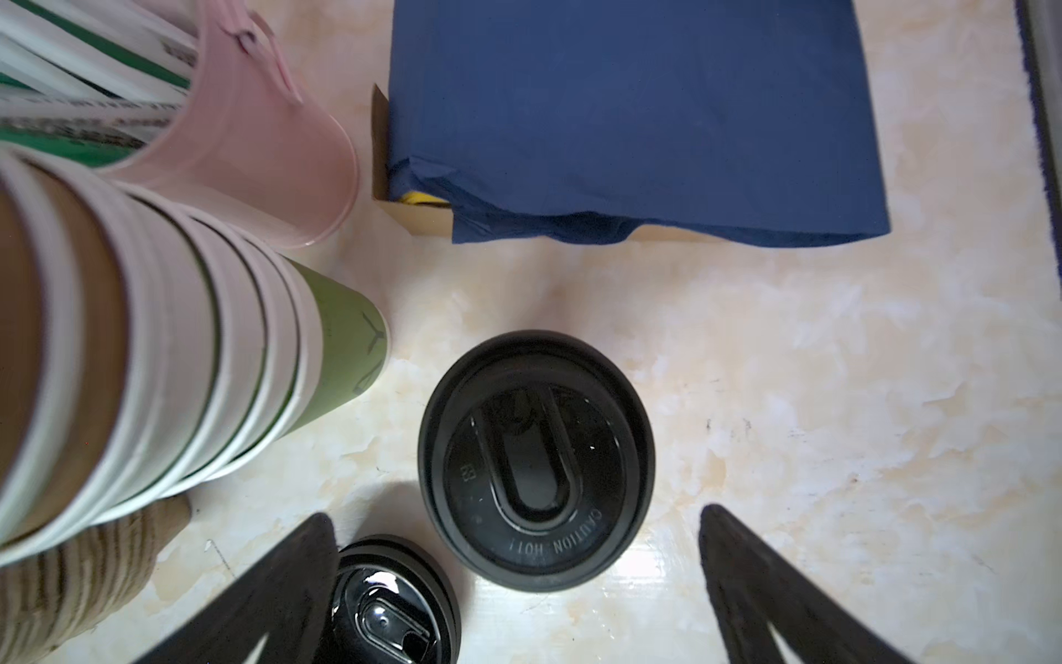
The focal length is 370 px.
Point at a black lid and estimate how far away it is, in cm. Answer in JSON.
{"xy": [536, 436], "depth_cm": 12.9}
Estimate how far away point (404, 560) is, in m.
0.198
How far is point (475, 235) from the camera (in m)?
0.167
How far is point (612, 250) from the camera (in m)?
0.234
